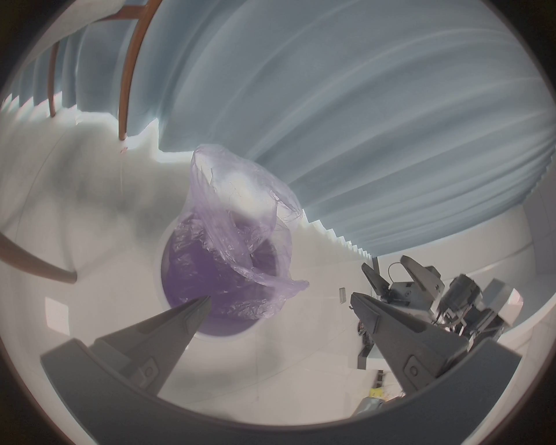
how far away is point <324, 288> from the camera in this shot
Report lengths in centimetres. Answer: 84.5cm or so.
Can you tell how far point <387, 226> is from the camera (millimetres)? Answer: Point <387, 226> sits about 976mm away.
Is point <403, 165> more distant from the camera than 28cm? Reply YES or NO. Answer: YES.
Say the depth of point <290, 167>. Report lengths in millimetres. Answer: Maybe 444mm.
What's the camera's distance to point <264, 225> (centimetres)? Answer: Roughly 27.8cm from the viewpoint.
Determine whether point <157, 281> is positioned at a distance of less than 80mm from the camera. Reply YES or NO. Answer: NO.
